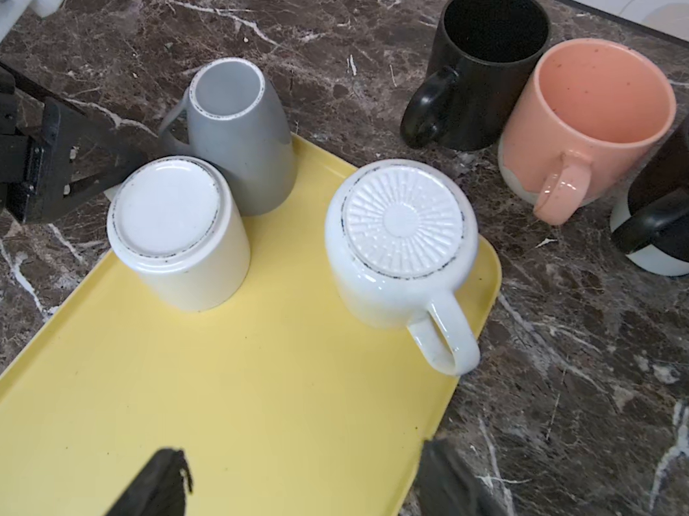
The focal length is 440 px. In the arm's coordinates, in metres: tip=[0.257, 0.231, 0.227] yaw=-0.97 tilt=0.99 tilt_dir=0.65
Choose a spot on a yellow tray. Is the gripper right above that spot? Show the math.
Yellow tray: pixel (300, 402)
Going straight down, the gripper lands at: (320, 476)
Error right in the picture ≈ -0.012 m
Error up in the picture ≈ 0.042 m
Picture right, in the arm's axes = (cos(yaw), sin(yaw)) = (cos(-0.97), sin(-0.97)) = (0.565, -0.825)
Picture up, in the arm's axes = (-sin(yaw), cos(yaw)) = (0.825, 0.565)
Move = error right × picture right + error up × picture up = -0.012 × (0.565, -0.825) + 0.042 × (0.825, 0.565) = (0.028, 0.034) m
New position = tip + move = (0.257, 0.231) + (0.028, 0.034) = (0.285, 0.265) m
Length of the move = √(0.028² + 0.034²) = 0.044 m
Lined up (within 0.02 m)? 0.044 ≥ 0.02, so no
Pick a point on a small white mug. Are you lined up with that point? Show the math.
Small white mug: pixel (400, 220)
Going straight down, the gripper lands at: (320, 476)
Error right in the picture ≈ 0.054 m
Error up in the picture ≈ 0.124 m
Picture right, in the arm's axes = (cos(yaw), sin(yaw)) = (cos(-0.97), sin(-0.97)) = (0.565, -0.825)
Picture up, in the arm's axes = (-sin(yaw), cos(yaw)) = (0.825, 0.565)
Move = error right × picture right + error up × picture up = 0.054 × (0.565, -0.825) + 0.124 × (0.825, 0.565) = (0.133, 0.026) m
New position = tip + move = (0.257, 0.231) + (0.133, 0.026) = (0.390, 0.257) m
Length of the move = √(0.133² + 0.026²) = 0.136 m
Lined up (within 0.02 m)? 0.136 ≥ 0.02, so no
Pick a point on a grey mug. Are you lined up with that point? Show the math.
Grey mug: pixel (232, 106)
Going straight down, the gripper lands at: (320, 476)
Error right in the picture ≈ -0.053 m
Error up in the picture ≈ 0.206 m
Picture right, in the arm's axes = (cos(yaw), sin(yaw)) = (cos(-0.97), sin(-0.97)) = (0.565, -0.825)
Picture up, in the arm's axes = (-sin(yaw), cos(yaw)) = (0.825, 0.565)
Move = error right × picture right + error up × picture up = -0.053 × (0.565, -0.825) + 0.206 × (0.825, 0.565) = (0.140, 0.160) m
New position = tip + move = (0.257, 0.231) + (0.140, 0.160) = (0.397, 0.391) m
Length of the move = √(0.140² + 0.160²) = 0.213 m
Lined up (within 0.02 m)? 0.213 ≥ 0.02, so no
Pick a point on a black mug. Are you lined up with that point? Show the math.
Black mug: pixel (491, 36)
Going straight down, the gripper lands at: (320, 476)
Error right in the picture ≈ 0.153 m
Error up in the picture ≈ 0.300 m
Picture right, in the arm's axes = (cos(yaw), sin(yaw)) = (cos(-0.97), sin(-0.97)) = (0.565, -0.825)
Picture up, in the arm's axes = (-sin(yaw), cos(yaw)) = (0.825, 0.565)
Move = error right × picture right + error up × picture up = 0.153 × (0.565, -0.825) + 0.300 × (0.825, 0.565) = (0.334, 0.043) m
New position = tip + move = (0.257, 0.231) + (0.334, 0.043) = (0.591, 0.274) m
Length of the move = √(0.334² + 0.043²) = 0.337 m
Lined up (within 0.02 m)? 0.337 ≥ 0.02, so no
